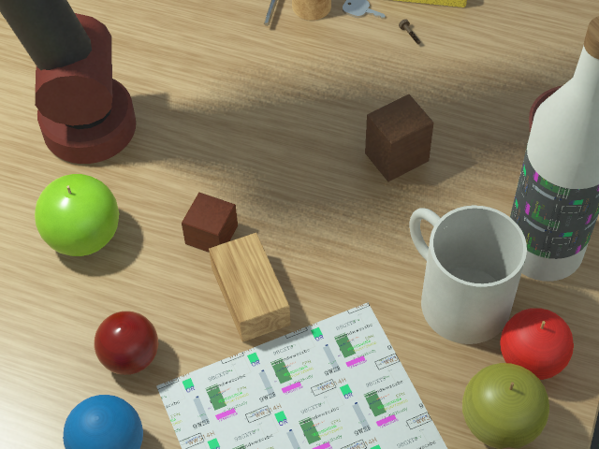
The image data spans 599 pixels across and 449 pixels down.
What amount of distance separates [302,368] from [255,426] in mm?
69

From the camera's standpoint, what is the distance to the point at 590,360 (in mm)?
1038

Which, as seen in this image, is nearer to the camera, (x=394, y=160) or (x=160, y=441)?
(x=160, y=441)

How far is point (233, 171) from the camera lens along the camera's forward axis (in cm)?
116.2

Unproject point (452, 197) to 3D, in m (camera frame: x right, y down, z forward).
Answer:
(0.152, -0.026, 1.139)

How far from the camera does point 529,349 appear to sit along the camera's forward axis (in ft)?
3.24

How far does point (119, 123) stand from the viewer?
3.785ft

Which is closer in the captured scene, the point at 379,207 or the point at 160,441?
the point at 160,441

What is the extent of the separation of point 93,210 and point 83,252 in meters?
0.04

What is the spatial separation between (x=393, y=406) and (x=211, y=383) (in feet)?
0.54

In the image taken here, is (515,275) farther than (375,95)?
No

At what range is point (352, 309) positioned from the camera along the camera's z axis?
42.17 inches

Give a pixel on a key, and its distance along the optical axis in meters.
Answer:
(359, 8), 1.278 meters

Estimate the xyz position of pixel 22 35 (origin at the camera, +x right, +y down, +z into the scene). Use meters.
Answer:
(-0.250, -0.171, 1.038)

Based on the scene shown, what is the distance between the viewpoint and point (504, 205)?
3.718 feet

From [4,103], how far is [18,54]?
69mm

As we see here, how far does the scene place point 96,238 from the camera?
1.07 meters

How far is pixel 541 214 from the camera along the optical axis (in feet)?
3.29
